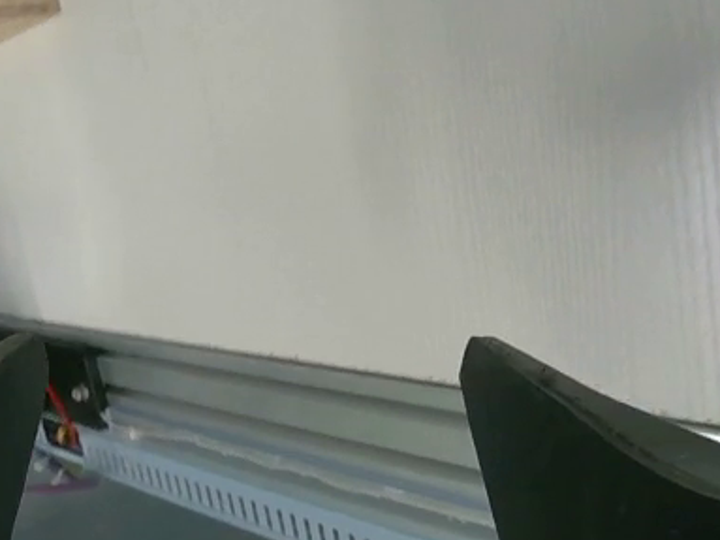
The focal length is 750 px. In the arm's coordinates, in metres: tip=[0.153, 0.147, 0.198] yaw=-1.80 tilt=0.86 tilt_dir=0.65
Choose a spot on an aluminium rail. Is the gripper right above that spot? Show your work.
Aluminium rail: pixel (301, 418)
Going straight down, the gripper lands at: (595, 170)
Offset right in the picture ≈ -0.139 m
Offset up in the picture ≈ -0.170 m
Picture right, in the arm's axes = (cos(yaw), sin(yaw)) = (cos(-1.80), sin(-1.80)) = (-0.227, -0.974)
Picture up, in the arm's axes = (-sin(yaw), cos(yaw)) = (0.974, -0.227)
Move = offset right × picture right + offset up × picture up = -0.139 × (-0.227, -0.974) + (-0.170) × (0.974, -0.227) = (-0.134, 0.174) m
Target = tip + move = (0.153, 0.147) + (-0.134, 0.174) = (0.019, 0.321) m
Distance to move = √((-0.134)² + 0.174²) = 0.220 m
Lined up (within 0.02 m)? 0.220 ≥ 0.02, so no
